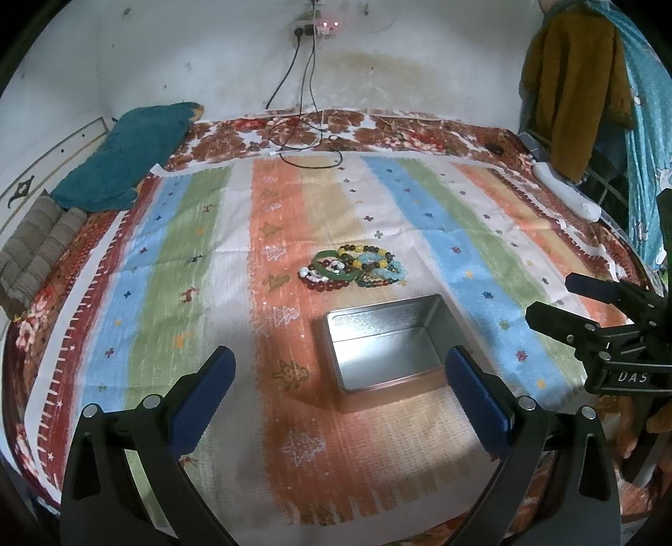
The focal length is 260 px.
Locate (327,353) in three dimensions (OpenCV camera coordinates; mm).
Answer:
(-15, 89, 295)

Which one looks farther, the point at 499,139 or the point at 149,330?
the point at 499,139

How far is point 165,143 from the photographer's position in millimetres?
634

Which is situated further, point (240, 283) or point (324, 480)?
point (240, 283)

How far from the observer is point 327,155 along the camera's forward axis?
711mm

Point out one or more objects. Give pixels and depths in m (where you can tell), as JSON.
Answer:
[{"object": "folded brown blanket", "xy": [38, 248]}, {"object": "striped cloth", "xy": [210, 269], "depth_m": 0.370}, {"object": "green bangle", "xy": [334, 269]}, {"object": "teal pillow", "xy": [126, 160]}]

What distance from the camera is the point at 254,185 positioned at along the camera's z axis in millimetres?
557

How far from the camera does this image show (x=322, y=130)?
32.55 inches

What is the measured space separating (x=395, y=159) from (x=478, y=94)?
74.3cm

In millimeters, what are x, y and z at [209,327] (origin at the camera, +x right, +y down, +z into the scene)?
(-170, 65, 302)

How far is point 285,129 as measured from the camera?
81.1cm

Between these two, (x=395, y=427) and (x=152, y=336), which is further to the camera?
(x=152, y=336)

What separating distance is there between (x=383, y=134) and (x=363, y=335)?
0.830 m

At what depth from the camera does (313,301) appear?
1.143ft

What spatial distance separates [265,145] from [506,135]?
3.639ft

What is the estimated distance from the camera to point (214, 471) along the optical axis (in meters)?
0.178

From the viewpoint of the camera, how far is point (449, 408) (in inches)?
9.80

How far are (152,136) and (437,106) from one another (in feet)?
3.875
